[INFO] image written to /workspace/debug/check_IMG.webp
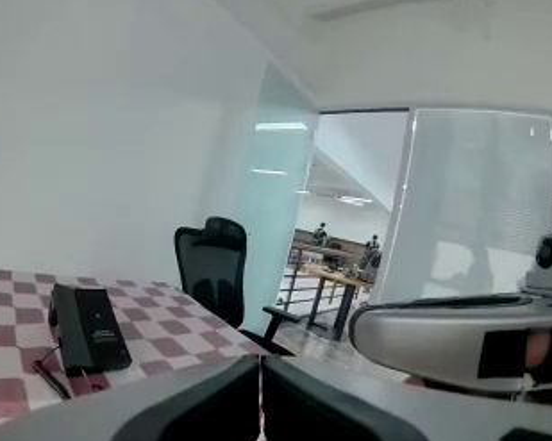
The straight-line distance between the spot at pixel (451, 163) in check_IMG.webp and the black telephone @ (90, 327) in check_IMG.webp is 2.3 meters.
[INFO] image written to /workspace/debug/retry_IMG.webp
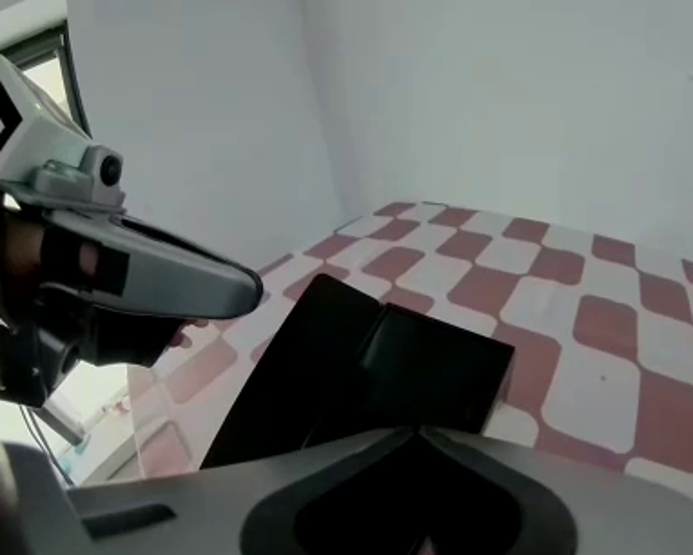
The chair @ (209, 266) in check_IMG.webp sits 1.5 meters from the camera.
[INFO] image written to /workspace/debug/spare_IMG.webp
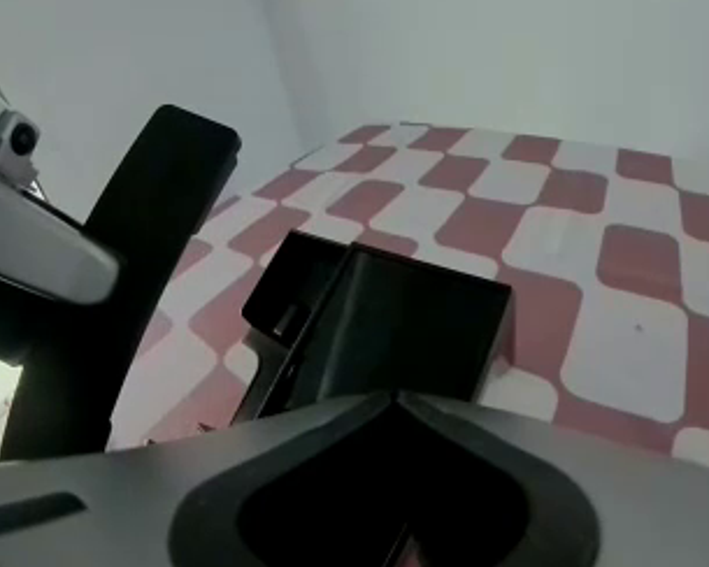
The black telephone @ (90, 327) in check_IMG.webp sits 0.4 meters from the camera.
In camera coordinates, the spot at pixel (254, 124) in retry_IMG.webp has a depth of 1.2 meters.
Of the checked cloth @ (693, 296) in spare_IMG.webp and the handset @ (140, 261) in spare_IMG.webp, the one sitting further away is the checked cloth.
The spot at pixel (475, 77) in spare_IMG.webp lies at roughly 0.9 meters from the camera.
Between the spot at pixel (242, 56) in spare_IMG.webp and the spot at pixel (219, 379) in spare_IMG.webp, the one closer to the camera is the spot at pixel (219, 379) in spare_IMG.webp.
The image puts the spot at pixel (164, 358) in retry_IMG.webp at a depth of 0.3 meters.
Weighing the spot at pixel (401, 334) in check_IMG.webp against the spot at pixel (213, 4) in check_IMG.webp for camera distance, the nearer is the spot at pixel (401, 334) in check_IMG.webp.
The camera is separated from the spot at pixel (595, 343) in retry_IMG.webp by 0.2 meters.
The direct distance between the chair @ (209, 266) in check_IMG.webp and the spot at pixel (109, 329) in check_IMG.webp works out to 1.0 meters.
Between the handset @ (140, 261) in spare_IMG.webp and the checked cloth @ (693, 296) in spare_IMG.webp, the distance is 0.3 meters.
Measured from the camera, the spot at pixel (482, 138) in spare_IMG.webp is 0.4 meters away.
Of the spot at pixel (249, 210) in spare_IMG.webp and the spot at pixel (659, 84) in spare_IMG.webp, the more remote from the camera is the spot at pixel (659, 84) in spare_IMG.webp.
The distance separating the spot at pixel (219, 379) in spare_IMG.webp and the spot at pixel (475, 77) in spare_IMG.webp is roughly 1.0 meters.
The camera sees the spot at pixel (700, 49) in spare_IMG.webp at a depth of 0.5 meters.
